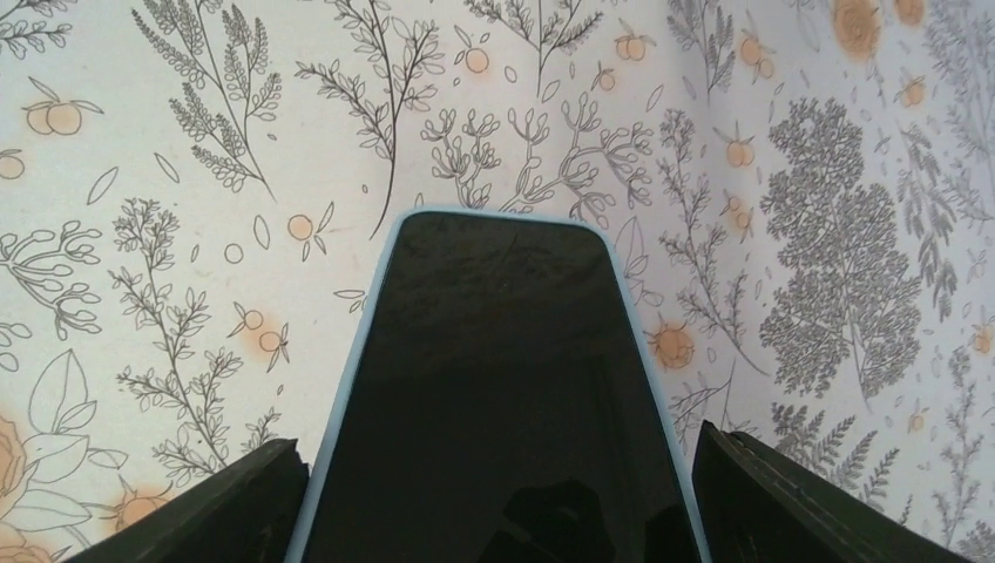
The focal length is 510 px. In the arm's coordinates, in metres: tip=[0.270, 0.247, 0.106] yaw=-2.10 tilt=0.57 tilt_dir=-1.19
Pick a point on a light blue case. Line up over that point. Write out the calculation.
Light blue case: at (499, 387)
Spot straight below the gripper: (497, 453)
Offset right in the picture ≈ 0.006 m
Offset up in the picture ≈ 0.010 m
Picture right, in the arm's axes = (cos(yaw), sin(yaw)) = (cos(-2.10), sin(-2.10)) = (-0.505, -0.863)
Picture up, in the arm's axes = (-sin(yaw), cos(yaw)) = (0.863, -0.505)
Move = offset right × picture right + offset up × picture up = 0.006 × (-0.505, -0.863) + 0.010 × (0.863, -0.505) = (0.006, -0.010) m
New position = tip + move = (0.270, 0.247) + (0.006, -0.010) = (0.276, 0.237) m
Length of the move = √(0.006² + (-0.010)²) = 0.012 m
Lined up already (within 0.02 m)? 0.012 < 0.02, so yes
